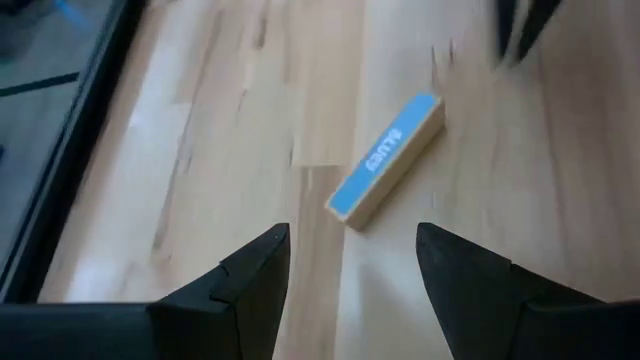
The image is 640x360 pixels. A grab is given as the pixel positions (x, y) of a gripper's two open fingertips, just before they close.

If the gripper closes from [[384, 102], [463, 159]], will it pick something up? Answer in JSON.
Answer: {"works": true}

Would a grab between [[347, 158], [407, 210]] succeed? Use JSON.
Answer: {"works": true}

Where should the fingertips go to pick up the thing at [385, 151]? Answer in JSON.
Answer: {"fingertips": [[363, 147], [419, 186]]}

